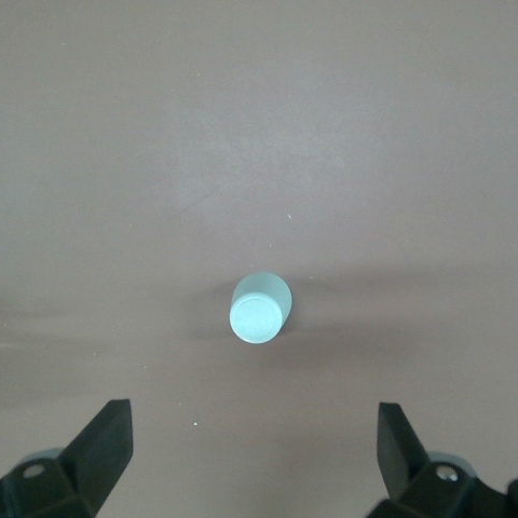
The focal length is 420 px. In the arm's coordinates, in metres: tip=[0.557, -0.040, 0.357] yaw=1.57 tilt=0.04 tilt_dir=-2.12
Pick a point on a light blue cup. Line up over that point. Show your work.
Light blue cup: at (260, 301)
Spot straight below the gripper: (284, 281)
Gap right in the picture ≈ -0.023 m
Gap up in the picture ≈ -0.009 m
Picture right, in the arm's axes = (cos(yaw), sin(yaw)) = (cos(1.57), sin(1.57)) = (0.001, 1.000)
Picture up, in the arm's axes = (-sin(yaw), cos(yaw)) = (-1.000, 0.001)
Move = gap right × picture right + gap up × picture up = -0.023 × (0.001, 1.000) + (-0.009) × (-1.000, 0.001) = (0.009, -0.023) m
Goal = tip + move = (0.557, -0.040) + (0.009, -0.023) = (0.566, -0.063) m
Distance to move = √(0.009² + (-0.023)²) = 0.025 m
Lined up before moving (within 0.02 m)? 0.025 ≥ 0.02, so no
